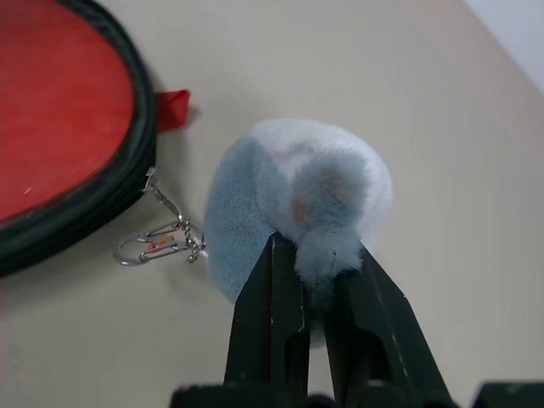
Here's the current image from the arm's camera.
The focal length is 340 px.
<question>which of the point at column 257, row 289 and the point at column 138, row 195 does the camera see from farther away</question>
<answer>point at column 138, row 195</answer>
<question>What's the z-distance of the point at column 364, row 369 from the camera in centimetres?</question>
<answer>6.3</answer>
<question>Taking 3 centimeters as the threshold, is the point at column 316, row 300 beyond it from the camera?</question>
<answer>Yes</answer>
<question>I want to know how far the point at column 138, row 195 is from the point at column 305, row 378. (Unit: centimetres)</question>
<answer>10.7</answer>
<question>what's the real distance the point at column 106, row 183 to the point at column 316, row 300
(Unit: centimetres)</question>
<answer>9.9</answer>
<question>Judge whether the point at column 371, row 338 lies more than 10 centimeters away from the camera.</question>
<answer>No</answer>
